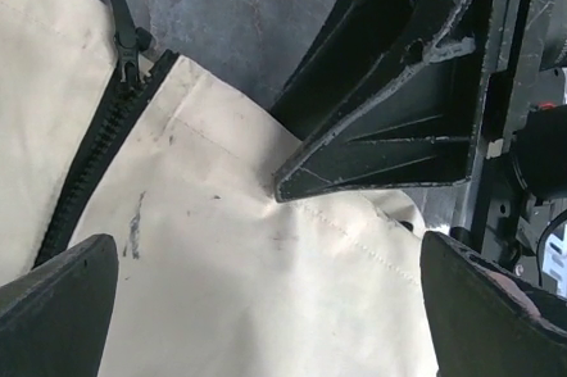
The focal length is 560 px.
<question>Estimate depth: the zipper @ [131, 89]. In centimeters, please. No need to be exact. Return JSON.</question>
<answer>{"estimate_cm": 23}</answer>
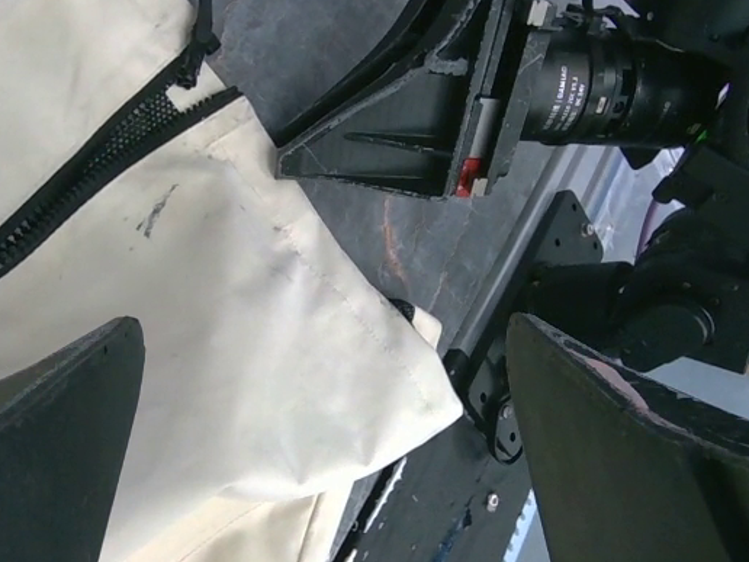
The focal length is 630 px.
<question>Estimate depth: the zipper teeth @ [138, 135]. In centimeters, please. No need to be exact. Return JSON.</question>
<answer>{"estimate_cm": 26}</answer>
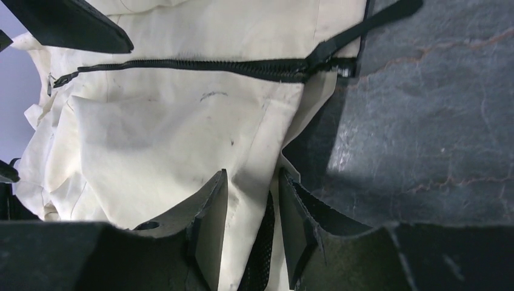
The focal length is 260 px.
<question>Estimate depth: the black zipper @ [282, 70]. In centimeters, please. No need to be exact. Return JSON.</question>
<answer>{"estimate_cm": 16}</answer>
